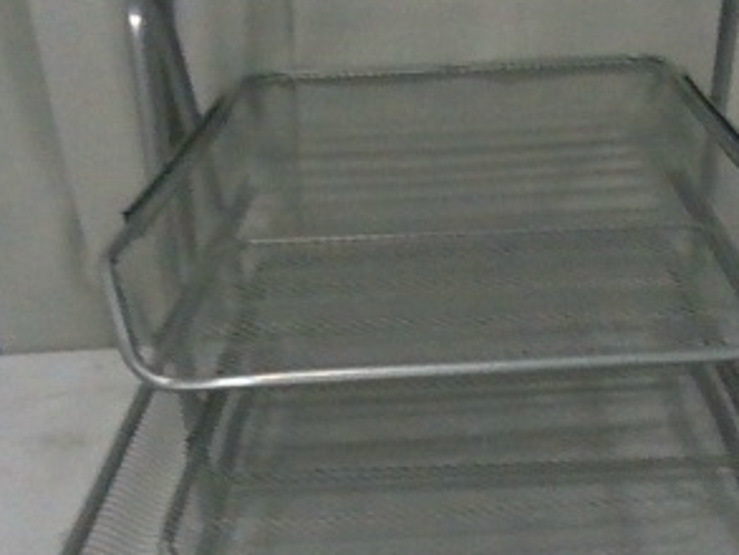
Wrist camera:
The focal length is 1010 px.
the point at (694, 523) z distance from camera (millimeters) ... 509
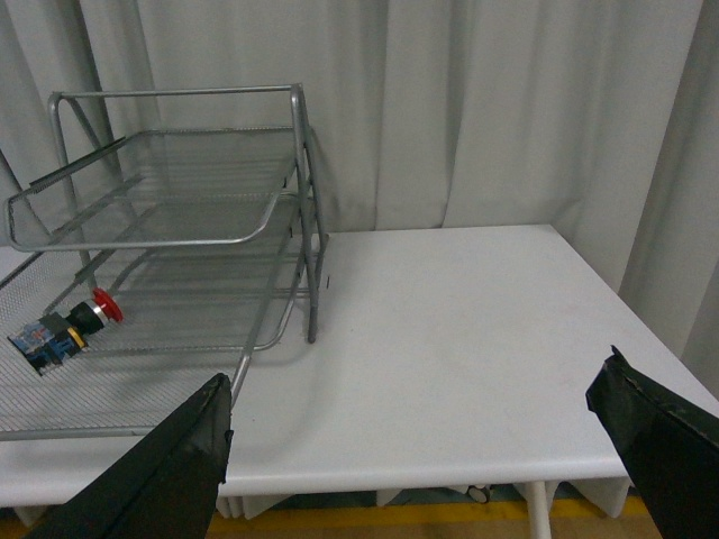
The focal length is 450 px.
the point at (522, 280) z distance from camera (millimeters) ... 636
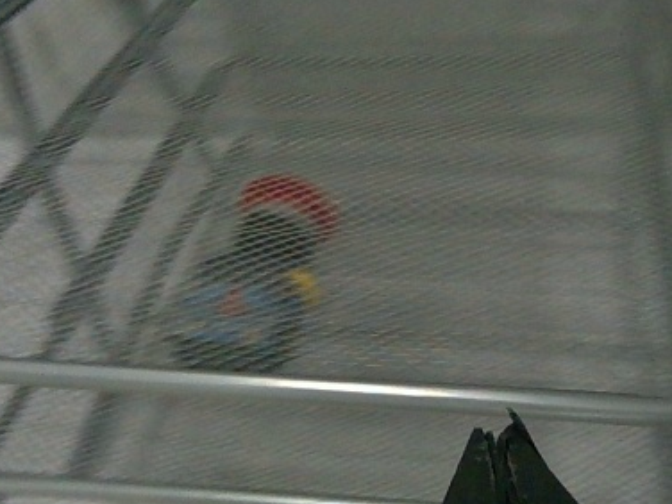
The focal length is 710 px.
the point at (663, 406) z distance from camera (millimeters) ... 173
